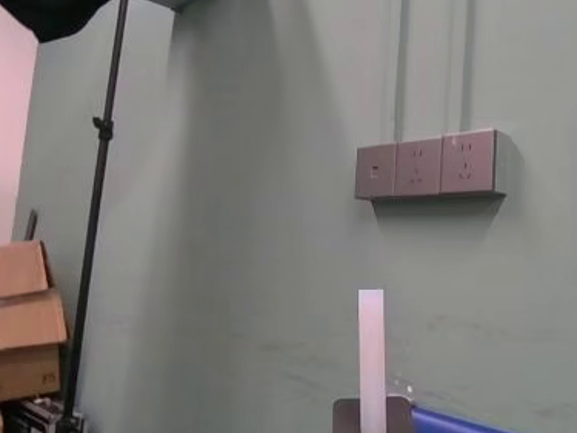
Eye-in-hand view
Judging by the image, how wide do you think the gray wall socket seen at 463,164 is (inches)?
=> 3.3 inches
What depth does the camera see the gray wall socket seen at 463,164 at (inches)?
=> 33.3 inches
